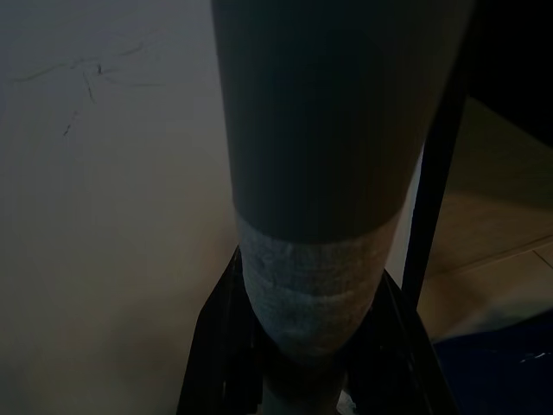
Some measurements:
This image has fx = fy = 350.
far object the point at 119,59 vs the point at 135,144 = The point at 135,144
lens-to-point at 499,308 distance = 818mm
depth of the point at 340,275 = 55mm
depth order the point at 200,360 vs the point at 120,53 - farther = The point at 120,53
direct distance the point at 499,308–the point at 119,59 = 917mm
